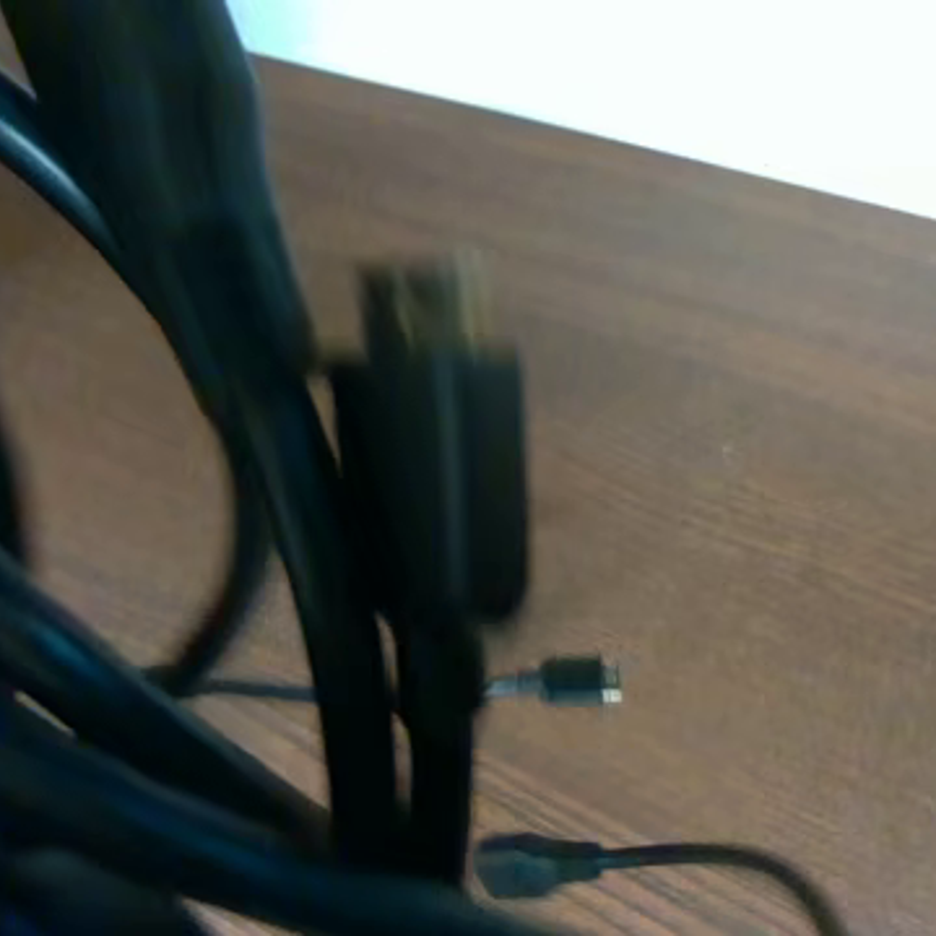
how far left-right is the small plug at (526, 861) relative to the hand
=> 1in left, roughly.
How far in front of the tool tip does the small plug at (526, 861) sit along the gripper's axis, ignoring sideways offset?
=> 7in more.
